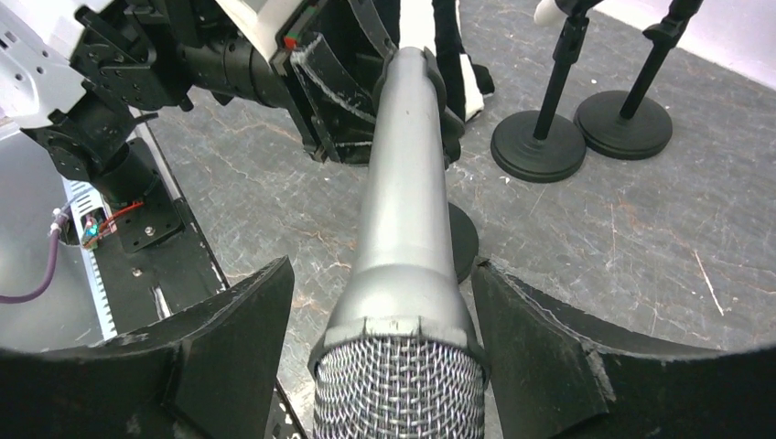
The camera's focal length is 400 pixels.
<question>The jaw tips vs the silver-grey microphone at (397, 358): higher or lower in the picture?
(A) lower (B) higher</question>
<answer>B</answer>
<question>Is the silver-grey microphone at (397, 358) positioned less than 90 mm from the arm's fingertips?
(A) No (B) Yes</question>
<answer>B</answer>
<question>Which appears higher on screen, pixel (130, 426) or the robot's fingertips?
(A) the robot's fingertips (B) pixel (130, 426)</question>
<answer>A</answer>
